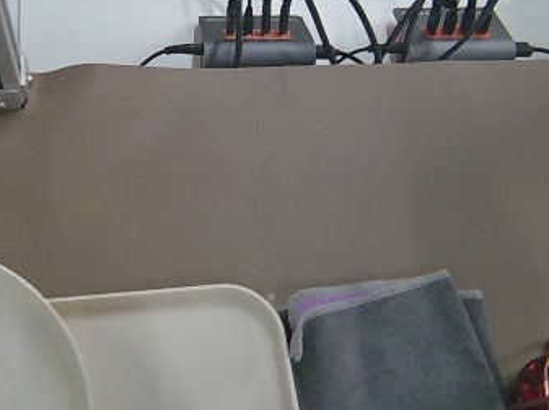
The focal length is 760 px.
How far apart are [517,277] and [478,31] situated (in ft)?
0.83

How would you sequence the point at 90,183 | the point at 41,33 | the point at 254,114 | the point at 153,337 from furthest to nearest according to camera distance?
the point at 41,33 > the point at 254,114 > the point at 90,183 > the point at 153,337

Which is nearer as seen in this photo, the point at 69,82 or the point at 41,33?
the point at 69,82

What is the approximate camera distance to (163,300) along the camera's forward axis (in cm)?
45.7

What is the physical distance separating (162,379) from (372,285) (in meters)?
0.14

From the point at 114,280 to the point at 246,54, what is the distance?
245 millimetres

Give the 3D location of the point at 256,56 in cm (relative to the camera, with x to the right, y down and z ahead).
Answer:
(-1.5, -12.2, 62.0)

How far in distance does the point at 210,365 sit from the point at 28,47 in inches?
13.11

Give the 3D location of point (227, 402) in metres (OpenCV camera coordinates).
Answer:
(-0.028, 0.115, 0.443)

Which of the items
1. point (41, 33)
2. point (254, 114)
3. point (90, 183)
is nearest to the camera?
point (90, 183)

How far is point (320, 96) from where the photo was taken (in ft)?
1.75

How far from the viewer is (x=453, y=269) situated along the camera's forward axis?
0.50 meters

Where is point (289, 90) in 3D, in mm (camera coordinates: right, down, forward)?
(10, -80, 531)

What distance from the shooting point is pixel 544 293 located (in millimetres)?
509

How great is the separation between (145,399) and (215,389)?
1.62 inches

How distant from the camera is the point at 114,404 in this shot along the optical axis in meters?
0.43

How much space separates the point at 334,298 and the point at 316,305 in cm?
1.3

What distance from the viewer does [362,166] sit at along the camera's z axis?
0.52 meters

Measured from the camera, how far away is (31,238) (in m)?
0.46

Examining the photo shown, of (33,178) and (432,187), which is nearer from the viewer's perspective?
(33,178)

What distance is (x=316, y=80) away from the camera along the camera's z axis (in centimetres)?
53.8

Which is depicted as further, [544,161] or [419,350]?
[544,161]

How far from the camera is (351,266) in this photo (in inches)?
19.34
